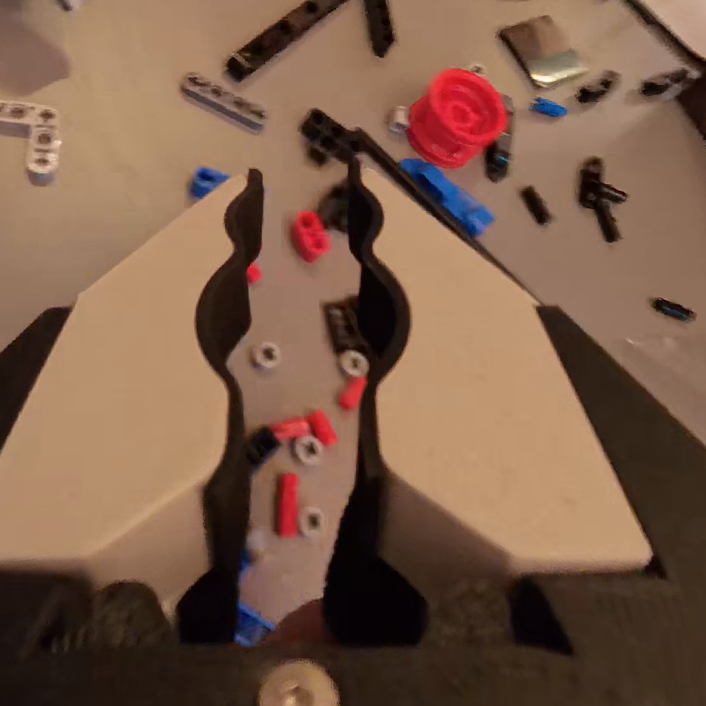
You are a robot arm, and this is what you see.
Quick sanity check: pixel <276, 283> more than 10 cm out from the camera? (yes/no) Yes.
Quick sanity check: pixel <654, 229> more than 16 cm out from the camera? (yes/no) Yes.
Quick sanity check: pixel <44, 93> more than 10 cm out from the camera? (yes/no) Yes.
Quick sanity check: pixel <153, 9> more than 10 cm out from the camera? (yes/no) Yes.
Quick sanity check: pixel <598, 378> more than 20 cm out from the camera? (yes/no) No.
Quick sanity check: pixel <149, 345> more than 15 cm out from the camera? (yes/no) No.
